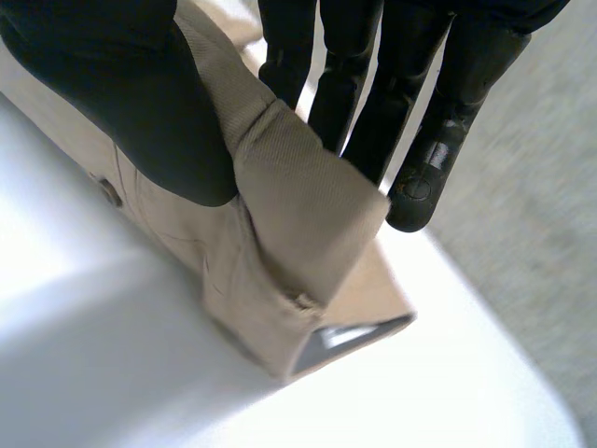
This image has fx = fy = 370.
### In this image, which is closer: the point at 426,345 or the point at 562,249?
The point at 426,345 is nearer.

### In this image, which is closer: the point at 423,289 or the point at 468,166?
The point at 423,289 is nearer.

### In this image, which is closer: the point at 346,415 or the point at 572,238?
The point at 346,415 is nearer.

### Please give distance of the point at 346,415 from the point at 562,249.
Straight line: 494 mm.

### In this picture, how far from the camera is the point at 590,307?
It's 562 mm away.

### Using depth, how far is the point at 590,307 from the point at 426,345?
They're about 353 mm apart.

